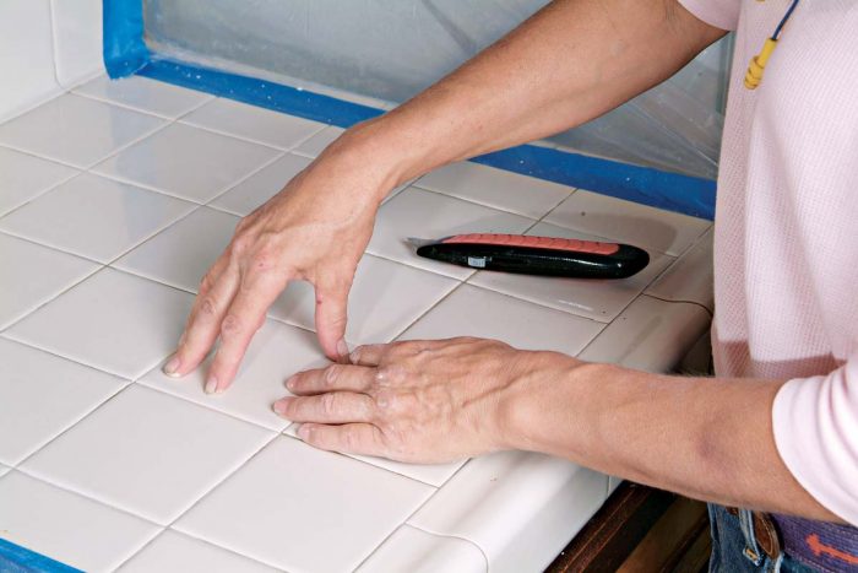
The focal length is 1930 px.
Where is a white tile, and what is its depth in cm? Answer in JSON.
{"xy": [148, 453], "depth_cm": 115.1}
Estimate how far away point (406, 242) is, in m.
1.370
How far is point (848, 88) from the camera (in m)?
1.020
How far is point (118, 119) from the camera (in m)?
1.544
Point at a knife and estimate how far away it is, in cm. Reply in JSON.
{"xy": [536, 255], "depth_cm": 131.3}
